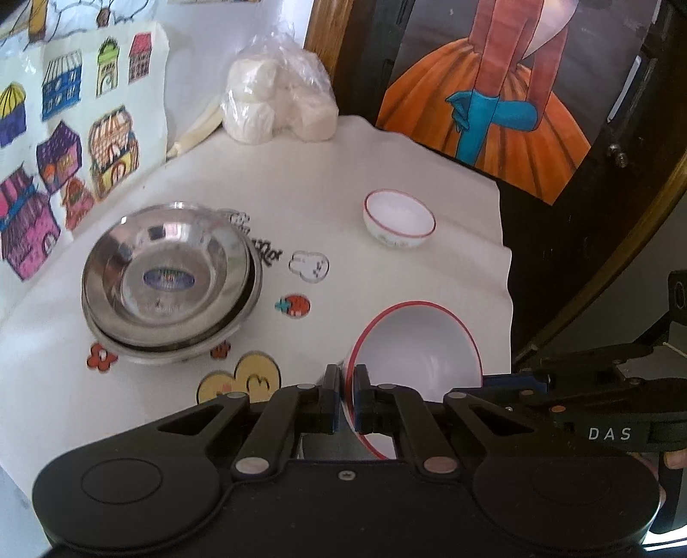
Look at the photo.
| camera range to the smaller red-rimmed white bowl at (399, 219) | 16 inches |
| 3D dist the orange-dress painting at (494, 107) to the spot at pixel (74, 235) | 37 inches |
| the spot at pixel (525, 78) or the white table cover at (503, 258) farther away | the spot at pixel (525, 78) |
